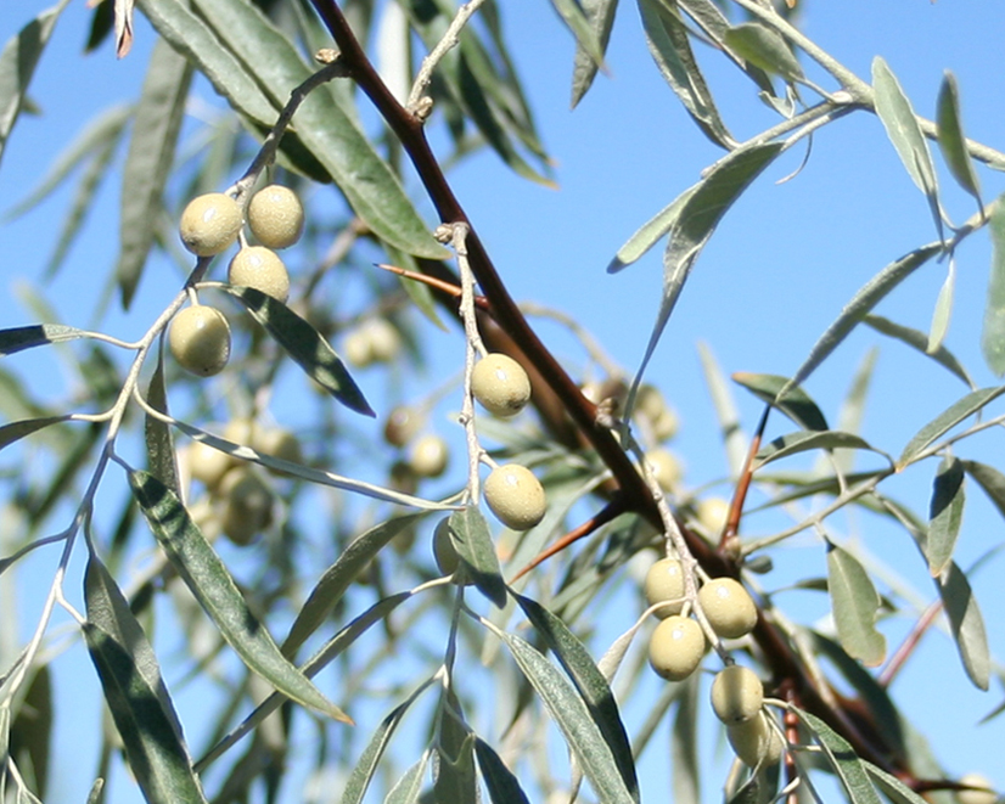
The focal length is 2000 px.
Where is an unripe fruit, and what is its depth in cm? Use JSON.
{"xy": [200, 339], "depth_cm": 32.1}
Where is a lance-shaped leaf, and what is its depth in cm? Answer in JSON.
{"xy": [150, 161], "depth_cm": 45.4}
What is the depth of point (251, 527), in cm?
51.5
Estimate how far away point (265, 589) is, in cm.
57.9
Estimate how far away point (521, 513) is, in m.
0.313
